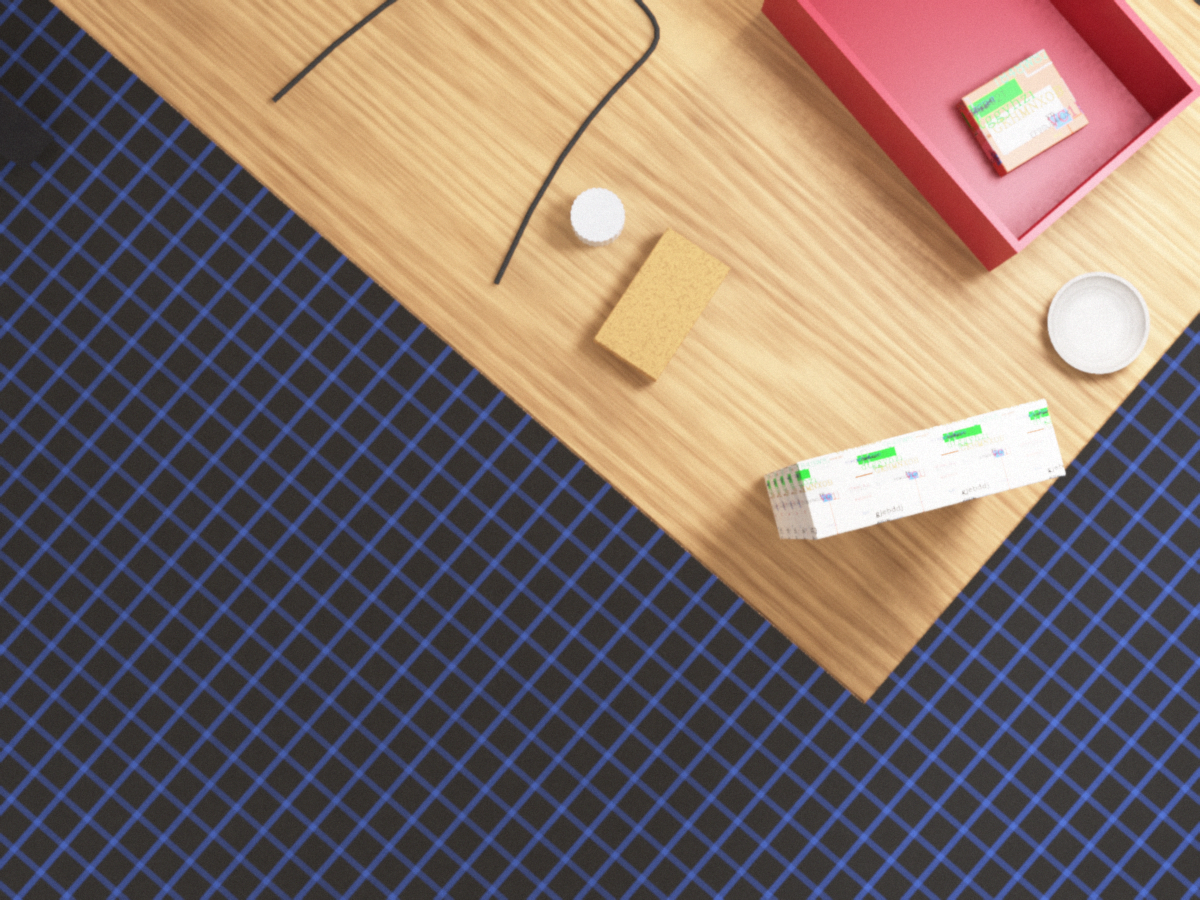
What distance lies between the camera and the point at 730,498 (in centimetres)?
173.6

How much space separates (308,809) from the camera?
2.587 metres

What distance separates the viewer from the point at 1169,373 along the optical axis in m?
2.610

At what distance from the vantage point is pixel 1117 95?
1.747 m

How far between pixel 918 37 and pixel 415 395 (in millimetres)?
1041

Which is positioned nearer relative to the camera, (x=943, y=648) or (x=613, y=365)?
(x=613, y=365)

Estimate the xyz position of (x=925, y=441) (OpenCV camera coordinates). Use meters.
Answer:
(0.231, -0.006, 1.442)

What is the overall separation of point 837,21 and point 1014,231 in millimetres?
237

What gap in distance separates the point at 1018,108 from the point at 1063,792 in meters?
1.158

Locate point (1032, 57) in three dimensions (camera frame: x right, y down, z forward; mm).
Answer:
(367, -333, 1720)

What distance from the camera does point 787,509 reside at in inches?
63.05

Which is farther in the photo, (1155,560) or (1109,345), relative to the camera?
(1155,560)

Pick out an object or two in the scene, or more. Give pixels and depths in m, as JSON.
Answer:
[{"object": "cap", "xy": [597, 217], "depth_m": 1.714}]

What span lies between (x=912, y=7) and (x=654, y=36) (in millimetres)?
224

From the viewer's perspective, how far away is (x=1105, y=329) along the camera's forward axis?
1.738m

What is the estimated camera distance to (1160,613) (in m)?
2.597

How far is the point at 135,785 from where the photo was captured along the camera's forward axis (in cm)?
258.9
